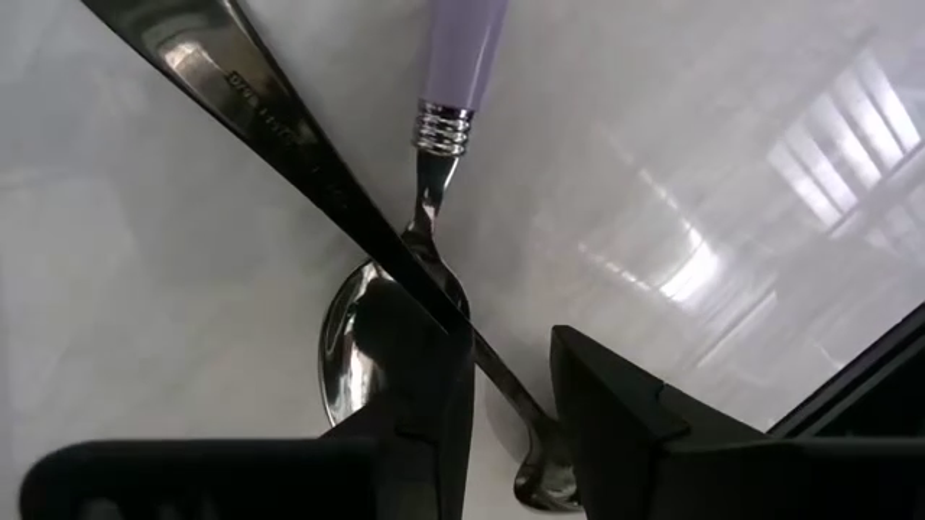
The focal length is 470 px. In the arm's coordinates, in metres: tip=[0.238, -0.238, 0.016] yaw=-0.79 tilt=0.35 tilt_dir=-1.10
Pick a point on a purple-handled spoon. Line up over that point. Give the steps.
Purple-handled spoon: at (435, 189)
Where the gripper would land: (462, 281)
Gap right in the picture ≈ -0.010 m
Gap up in the picture ≈ 0.032 m
Picture right, in the arm's axes = (cos(yaw), sin(yaw)) = (cos(-0.79), sin(-0.79)) = (0.704, -0.710)
Picture up, in the arm's axes = (-sin(yaw), cos(yaw)) = (0.710, 0.704)
Move = gap right × picture right + gap up × picture up = -0.010 × (0.704, -0.710) + 0.032 × (0.710, 0.704) = (0.016, 0.030) m
Target = tip + move = (0.238, -0.238) + (0.016, 0.030) = (0.254, -0.208) m
Length of the move = √(0.016² + 0.030²) = 0.034 m
Lined up before the move (within 0.02 m)? 0.034 ≥ 0.02, so no
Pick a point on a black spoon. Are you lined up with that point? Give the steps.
Black spoon: at (276, 122)
Where the gripper would land: (462, 281)
Gap right in the picture ≈ -0.043 m
Gap up in the picture ≈ 0.050 m
Picture right, in the arm's axes = (cos(yaw), sin(yaw)) = (cos(-0.79), sin(-0.79)) = (0.704, -0.710)
Picture up, in the arm's axes = (-sin(yaw), cos(yaw)) = (0.710, 0.704)
Move = gap right × picture right + gap up × picture up = -0.043 × (0.704, -0.710) + 0.050 × (0.710, 0.704) = (0.005, 0.066) m
Target = tip + move = (0.238, -0.238) + (0.005, 0.066) = (0.243, -0.172) m
Length of the move = √(0.005² + 0.066²) = 0.066 m
Lined up (within 0.02 m)? 0.066 ≥ 0.02, so no
